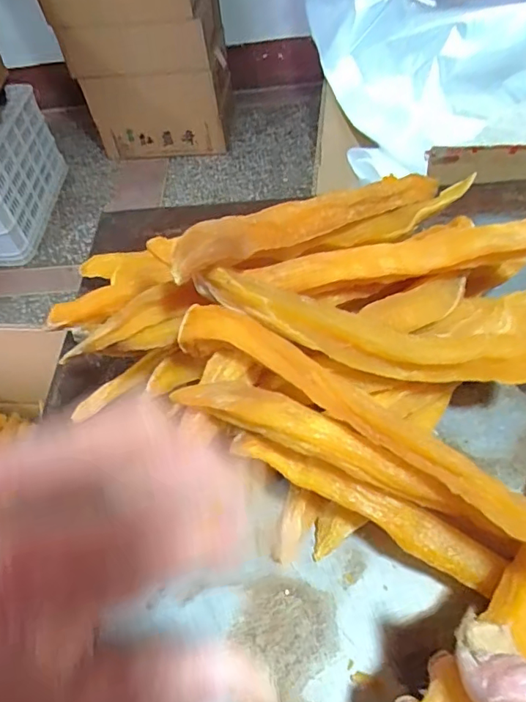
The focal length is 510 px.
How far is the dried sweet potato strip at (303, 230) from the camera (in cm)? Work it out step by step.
Edges: (170, 262), (432, 180)
True size ≈ 13.0 cm
Size in pixels = √((432 − 170)² + (262 − 180)²) = 275 px
Distance = focal length × true size / size in pixels = 510 × 13.0 / 275 = 24.1 cm
